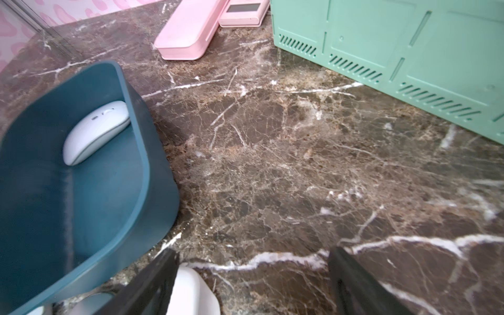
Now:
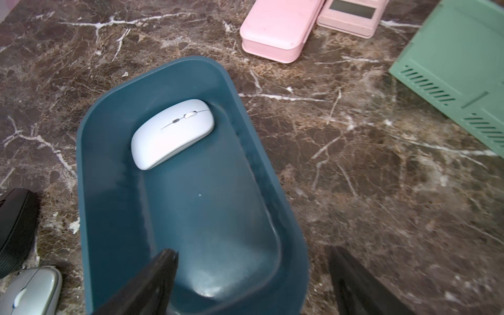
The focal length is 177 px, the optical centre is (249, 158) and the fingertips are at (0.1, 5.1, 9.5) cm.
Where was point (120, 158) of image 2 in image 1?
[50, 159]
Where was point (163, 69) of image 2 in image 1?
[75, 76]
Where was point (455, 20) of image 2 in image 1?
out of view
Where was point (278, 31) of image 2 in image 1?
[180, 35]
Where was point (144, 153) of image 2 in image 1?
[70, 151]
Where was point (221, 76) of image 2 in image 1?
[119, 70]
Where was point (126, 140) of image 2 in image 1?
[58, 144]
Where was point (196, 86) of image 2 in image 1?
[112, 88]
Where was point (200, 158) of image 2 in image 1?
[119, 147]
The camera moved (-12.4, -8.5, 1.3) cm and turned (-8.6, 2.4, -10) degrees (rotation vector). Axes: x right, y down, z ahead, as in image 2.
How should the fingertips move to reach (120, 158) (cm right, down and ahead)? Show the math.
In image 1: (50, 159)
Lens distortion: small
Corrected for the turn = (50, 159) rotated by (8.6, -2.4, 10) degrees = (32, 94)
Disparity in x = 32 - 120 = -88 px
Pixels from centre = 32 - 249 = -217 px
Depth = (focal length * move right - pixels from centre * move ahead) / disparity = (177 * (-12.4) - (-217) * 1.3) / (-88) = (-2194.8 - (-282.1)) / (-88) = -1912.7 / (-88) = 21.7 cm
Right of the camera = (x - centre x) * depth / focal length = (120 - 249) * 21.7 / 177 = -15.8 cm
Down from the camera = (y - centre y) * depth / focal length = (158 - 158) * 21.7 / 177 = 0.0 cm
From the fingertips = (right, down, depth) - fingertips = (-15.8, 0.0, 21.7) - (0.1, 5.1, 9.5) = (-15.9, -5.1, 12.2) cm
Between the fingers? no
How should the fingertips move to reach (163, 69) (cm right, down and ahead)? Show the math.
In image 1: (75, 76)
Lens distortion: small
Corrected for the turn = (75, 76) rotated by (8.6, -2.4, 10) degrees = (62, 1)
Disparity in x = 62 - 163 = -101 px
Pixels from centre = 62 - 249 = -187 px
Depth = (focal length * move right - pixels from centre * move ahead) / disparity = (177 * (-12.4) - (-187) * 1.3) / (-101) = (-2194.8 - (-243.1)) / (-101) = -1951.7 / (-101) = 19.3 cm
Right of the camera ≈ -9.4 cm
Down from the camera ≈ -9.1 cm
From the fingertips = (right, down, depth) - fingertips = (-9.4, -9.1, 19.3) - (0.1, 5.1, 9.5) = (-9.5, -14.2, 9.8) cm
Between the fingers? no
